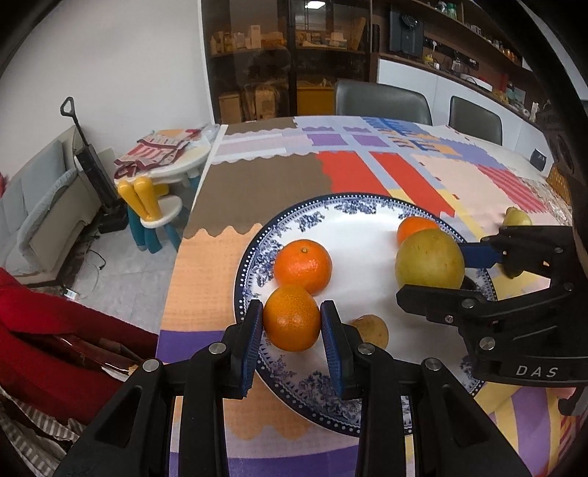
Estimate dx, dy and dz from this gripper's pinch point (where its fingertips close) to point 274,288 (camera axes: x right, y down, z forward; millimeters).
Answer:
(-11, -8, 26)

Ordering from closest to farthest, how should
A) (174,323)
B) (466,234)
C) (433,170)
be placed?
1. (174,323)
2. (466,234)
3. (433,170)

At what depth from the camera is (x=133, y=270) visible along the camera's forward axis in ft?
3.60

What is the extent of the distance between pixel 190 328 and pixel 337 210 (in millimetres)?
166

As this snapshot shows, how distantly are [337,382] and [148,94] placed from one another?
1685mm

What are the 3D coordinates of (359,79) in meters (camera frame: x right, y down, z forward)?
(0.386, -0.962, 0.965)

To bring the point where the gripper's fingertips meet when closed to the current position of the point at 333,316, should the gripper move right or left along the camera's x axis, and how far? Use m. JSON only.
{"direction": "right", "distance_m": 0.019}

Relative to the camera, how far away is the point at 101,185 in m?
1.17

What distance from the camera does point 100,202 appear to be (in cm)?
135.6

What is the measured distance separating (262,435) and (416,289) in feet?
0.40

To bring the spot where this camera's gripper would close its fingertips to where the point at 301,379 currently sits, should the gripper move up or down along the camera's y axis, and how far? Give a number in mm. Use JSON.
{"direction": "down", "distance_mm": 37}

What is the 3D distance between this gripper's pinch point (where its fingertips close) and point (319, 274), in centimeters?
2.8

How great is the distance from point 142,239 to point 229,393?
139.4 cm

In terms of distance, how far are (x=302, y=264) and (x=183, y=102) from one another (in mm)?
1526

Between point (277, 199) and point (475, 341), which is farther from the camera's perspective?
point (277, 199)

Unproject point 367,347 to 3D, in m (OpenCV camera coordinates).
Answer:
(0.029, 0.037, 0.076)

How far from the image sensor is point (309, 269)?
139mm

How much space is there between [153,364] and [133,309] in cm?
118.9

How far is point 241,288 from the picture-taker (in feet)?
0.49

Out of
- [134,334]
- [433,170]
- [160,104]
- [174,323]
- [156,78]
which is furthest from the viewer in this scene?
[160,104]

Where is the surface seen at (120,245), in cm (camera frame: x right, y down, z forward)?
(-119.2, -3.1, 124.6)

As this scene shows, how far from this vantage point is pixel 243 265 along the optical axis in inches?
6.43

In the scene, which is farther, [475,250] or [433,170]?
[433,170]

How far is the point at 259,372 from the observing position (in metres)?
0.11

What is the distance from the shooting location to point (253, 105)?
1.05m

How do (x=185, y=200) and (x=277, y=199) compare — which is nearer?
(x=277, y=199)

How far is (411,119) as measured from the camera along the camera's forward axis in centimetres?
56.7
